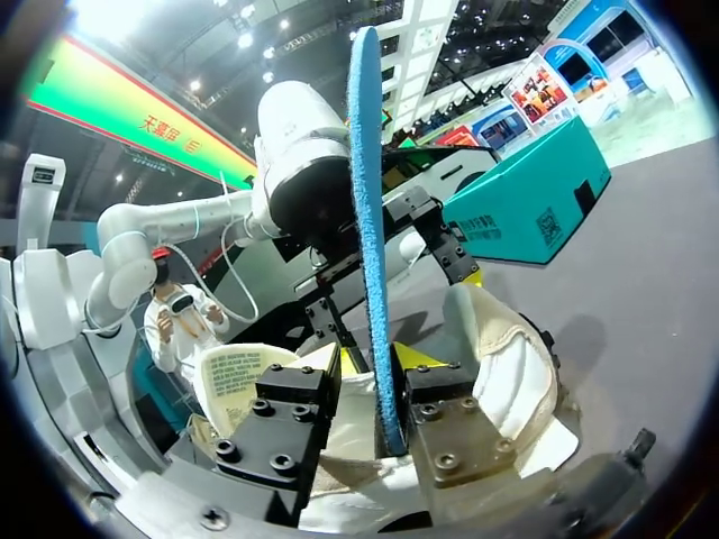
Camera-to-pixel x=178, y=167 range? 4.19 m
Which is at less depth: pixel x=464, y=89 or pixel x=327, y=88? pixel x=327, y=88
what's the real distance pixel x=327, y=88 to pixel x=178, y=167 4.52 m
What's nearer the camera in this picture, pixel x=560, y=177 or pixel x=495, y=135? pixel x=560, y=177
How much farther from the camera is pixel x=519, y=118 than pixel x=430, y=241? 5.20 m
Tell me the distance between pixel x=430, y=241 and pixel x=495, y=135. 7.91 m
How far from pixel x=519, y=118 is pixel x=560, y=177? 8.11 m
